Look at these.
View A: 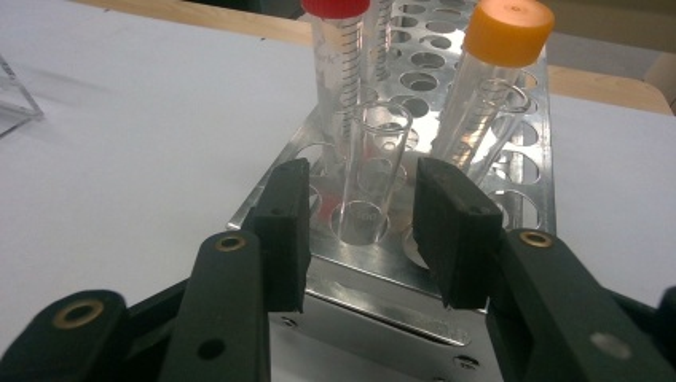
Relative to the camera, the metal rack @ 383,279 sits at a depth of 10.1 centimetres.
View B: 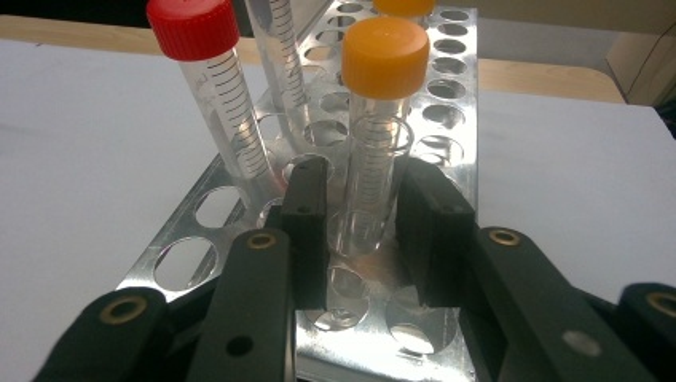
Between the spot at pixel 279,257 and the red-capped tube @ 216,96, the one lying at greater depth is the red-capped tube @ 216,96.
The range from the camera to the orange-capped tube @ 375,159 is 8.2 centimetres.
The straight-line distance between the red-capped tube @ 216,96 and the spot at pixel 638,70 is 186.2 centimetres.
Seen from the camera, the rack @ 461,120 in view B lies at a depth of 15.1 centimetres.
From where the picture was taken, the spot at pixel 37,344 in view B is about 16.1 centimetres away.
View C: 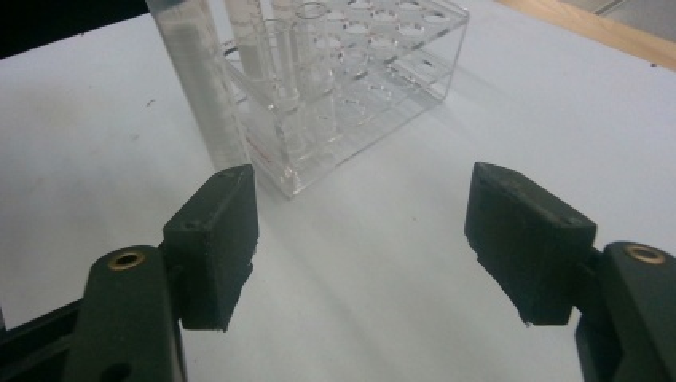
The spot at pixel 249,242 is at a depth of 9.6 centimetres.
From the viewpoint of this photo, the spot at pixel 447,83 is 29.4 centimetres away.
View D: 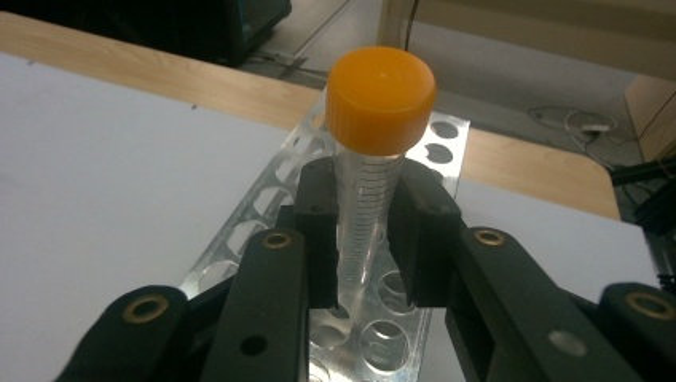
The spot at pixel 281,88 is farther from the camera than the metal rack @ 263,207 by 22.8 centimetres.
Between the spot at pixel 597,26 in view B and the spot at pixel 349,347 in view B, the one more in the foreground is the spot at pixel 349,347 in view B.
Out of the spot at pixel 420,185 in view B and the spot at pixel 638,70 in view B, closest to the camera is the spot at pixel 420,185 in view B.
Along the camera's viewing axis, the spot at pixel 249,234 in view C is 9.6 centimetres out.
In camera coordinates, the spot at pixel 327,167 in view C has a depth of 23.9 centimetres.
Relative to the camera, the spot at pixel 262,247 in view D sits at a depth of 7.1 centimetres.
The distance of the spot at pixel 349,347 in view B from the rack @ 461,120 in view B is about 10.8 centimetres.
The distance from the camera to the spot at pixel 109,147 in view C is 25.6 centimetres.
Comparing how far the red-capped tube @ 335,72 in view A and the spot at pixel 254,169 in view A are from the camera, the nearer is the red-capped tube @ 335,72 in view A.
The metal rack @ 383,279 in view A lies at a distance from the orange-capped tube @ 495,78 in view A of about 6.7 centimetres.
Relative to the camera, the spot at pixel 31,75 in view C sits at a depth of 30.8 centimetres.
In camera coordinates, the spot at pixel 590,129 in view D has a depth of 149.7 centimetres.
